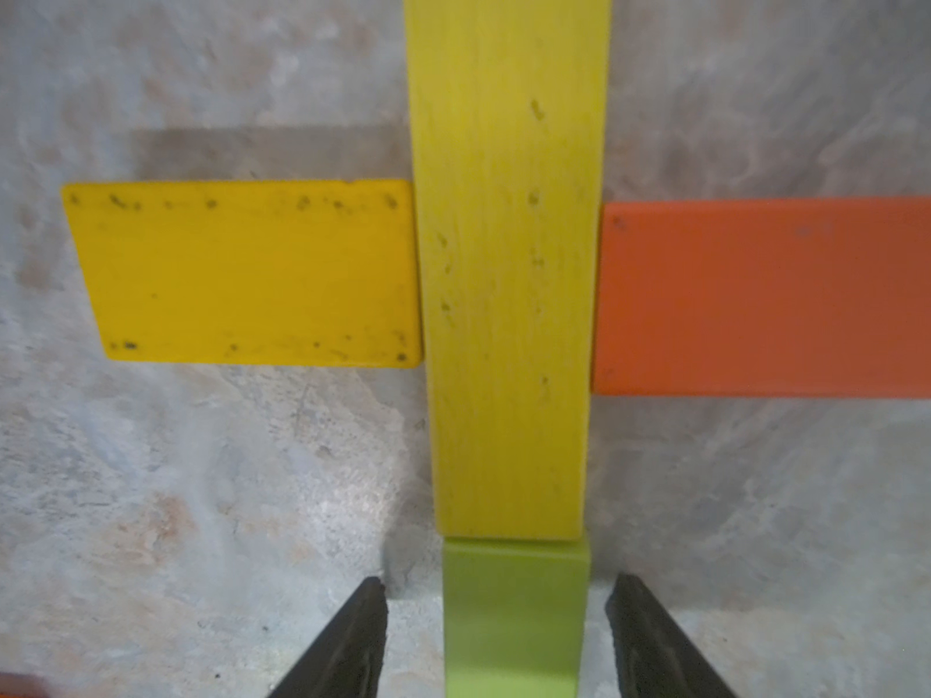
What size is the yellow block at (x=247, y=272) along its longest edge?
1. 19 millimetres
2. 41 millimetres
3. 60 millimetres
4. 28 millimetres
Answer: 3
What is the depth value of the orange block at (x=798, y=295)?
1. 128 millimetres
2. 62 millimetres
Answer: 2
